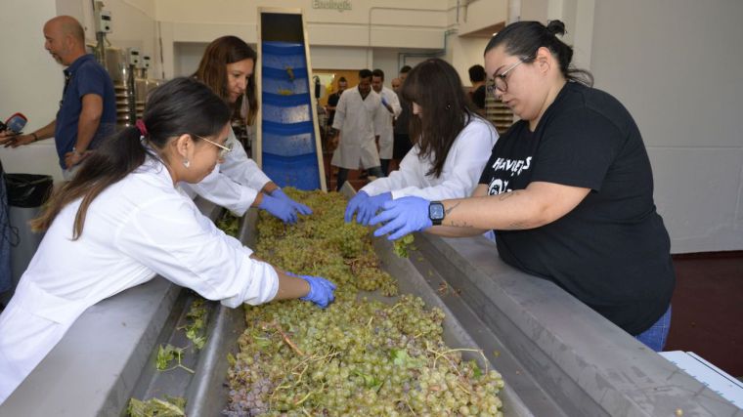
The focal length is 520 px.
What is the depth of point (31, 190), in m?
3.887
